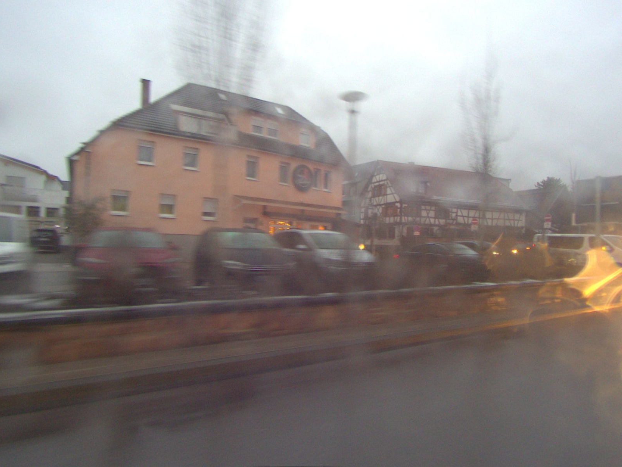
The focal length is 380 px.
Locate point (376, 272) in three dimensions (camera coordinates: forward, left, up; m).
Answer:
(7.39, -1.24, -0.72)

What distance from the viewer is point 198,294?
206 inches

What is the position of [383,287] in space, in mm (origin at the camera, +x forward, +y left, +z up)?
(6838, -1286, -913)

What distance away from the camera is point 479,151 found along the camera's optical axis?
31.3ft

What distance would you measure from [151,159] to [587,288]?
19.4 meters

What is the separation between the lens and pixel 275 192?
80.0ft

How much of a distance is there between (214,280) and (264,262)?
0.93 m

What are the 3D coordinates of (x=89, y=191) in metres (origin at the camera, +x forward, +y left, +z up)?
(18.33, 10.83, 1.96)

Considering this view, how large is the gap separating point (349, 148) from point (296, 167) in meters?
16.7

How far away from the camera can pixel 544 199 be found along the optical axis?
99.8 ft

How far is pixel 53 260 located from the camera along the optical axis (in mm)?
4764

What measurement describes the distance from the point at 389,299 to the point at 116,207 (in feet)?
56.5

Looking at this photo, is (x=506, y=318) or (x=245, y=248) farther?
(x=506, y=318)

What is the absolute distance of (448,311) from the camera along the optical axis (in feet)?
24.1

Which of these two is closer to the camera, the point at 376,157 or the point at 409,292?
the point at 409,292

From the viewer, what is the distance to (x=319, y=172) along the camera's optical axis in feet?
88.1

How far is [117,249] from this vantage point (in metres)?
4.69

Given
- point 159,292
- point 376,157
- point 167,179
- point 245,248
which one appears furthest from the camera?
point 376,157

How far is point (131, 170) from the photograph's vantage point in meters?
19.4

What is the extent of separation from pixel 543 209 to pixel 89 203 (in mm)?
31192

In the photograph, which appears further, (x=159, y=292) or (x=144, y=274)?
(x=144, y=274)

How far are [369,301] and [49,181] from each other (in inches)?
1811

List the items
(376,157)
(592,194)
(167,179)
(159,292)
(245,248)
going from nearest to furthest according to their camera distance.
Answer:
1. (159,292)
2. (245,248)
3. (592,194)
4. (167,179)
5. (376,157)
